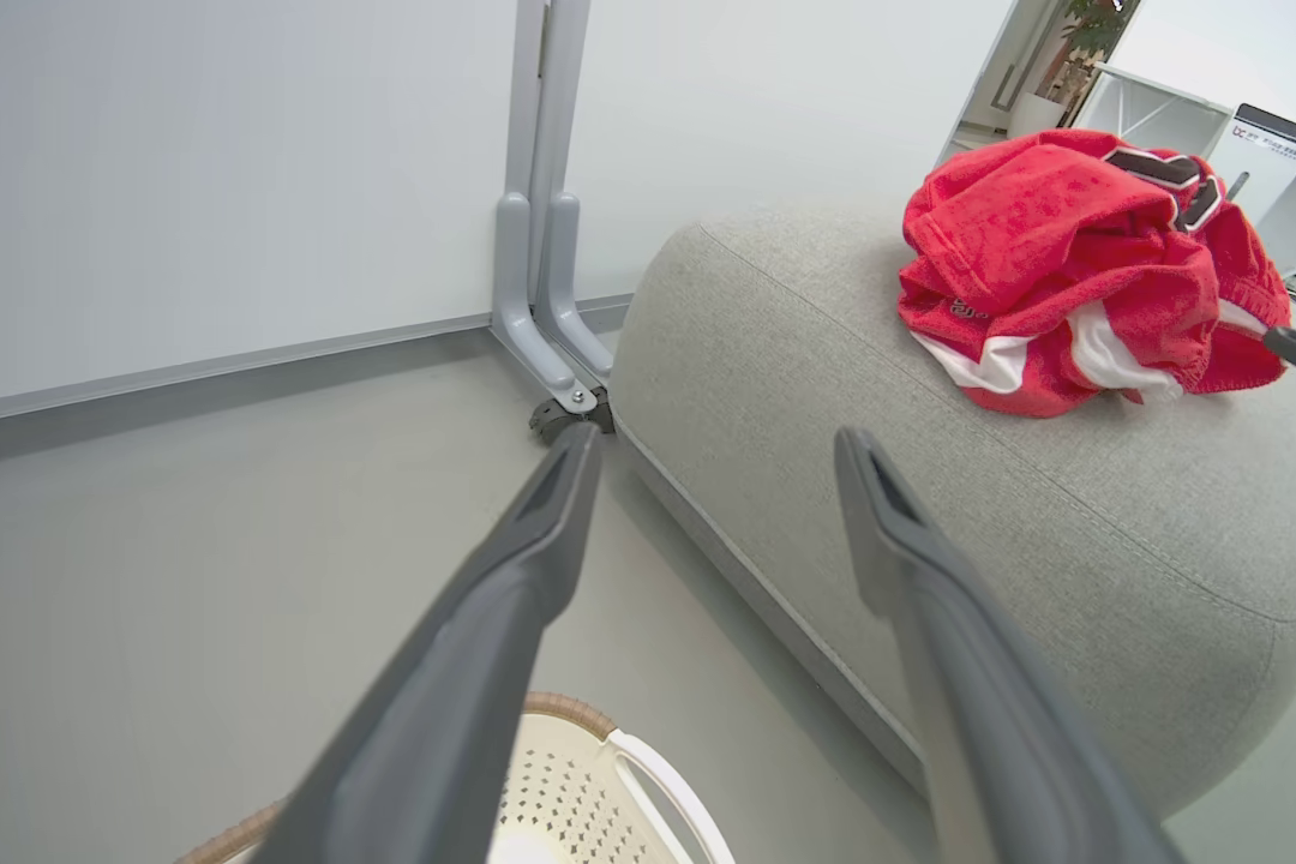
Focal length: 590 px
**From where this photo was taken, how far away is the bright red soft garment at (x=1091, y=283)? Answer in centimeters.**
31.8

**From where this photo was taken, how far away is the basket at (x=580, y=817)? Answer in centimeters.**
37.0

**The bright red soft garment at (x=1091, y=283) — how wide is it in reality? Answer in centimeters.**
22.3

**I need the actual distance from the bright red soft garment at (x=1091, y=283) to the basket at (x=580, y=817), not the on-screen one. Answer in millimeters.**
443

